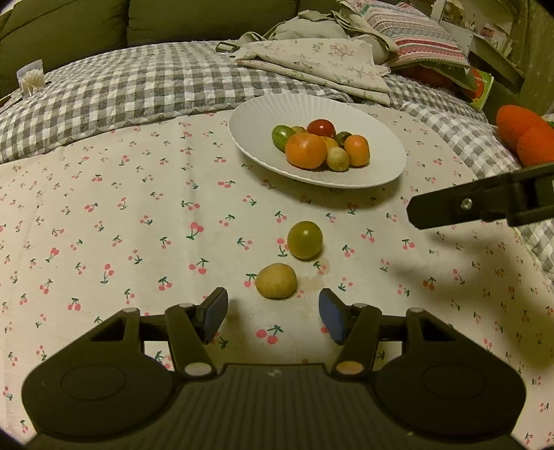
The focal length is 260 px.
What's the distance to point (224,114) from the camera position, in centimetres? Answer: 34.1 centimetres
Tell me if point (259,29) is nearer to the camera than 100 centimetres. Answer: Yes
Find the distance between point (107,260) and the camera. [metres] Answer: 0.184 metres
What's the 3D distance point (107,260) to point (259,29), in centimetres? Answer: 81.1 centimetres
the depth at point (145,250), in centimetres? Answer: 19.5 centimetres
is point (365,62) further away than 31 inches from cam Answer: No
